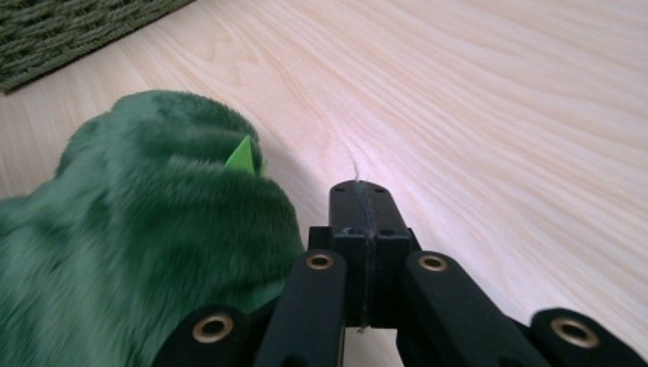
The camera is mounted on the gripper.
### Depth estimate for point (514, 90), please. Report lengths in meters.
0.186m

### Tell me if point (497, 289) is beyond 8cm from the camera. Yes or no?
yes

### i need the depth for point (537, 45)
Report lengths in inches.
8.0in

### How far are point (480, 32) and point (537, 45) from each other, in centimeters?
3.4cm

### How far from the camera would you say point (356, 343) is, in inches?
5.0in

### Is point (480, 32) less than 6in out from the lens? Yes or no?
no

